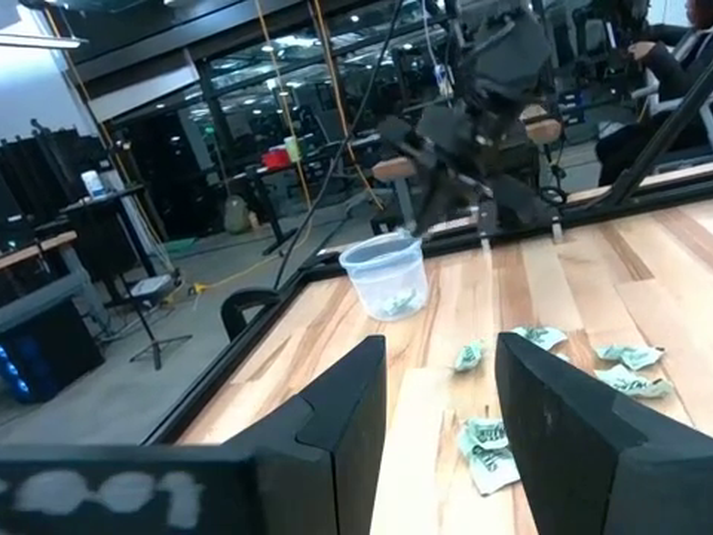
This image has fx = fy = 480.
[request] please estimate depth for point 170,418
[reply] 50.9 centimeters
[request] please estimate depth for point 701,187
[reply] 64.0 centimeters
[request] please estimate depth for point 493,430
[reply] 34.2 centimeters
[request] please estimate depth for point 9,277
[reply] 334.8 centimeters
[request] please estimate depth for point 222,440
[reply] 46.5 centimeters
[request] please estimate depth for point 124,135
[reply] 485.2 centimeters
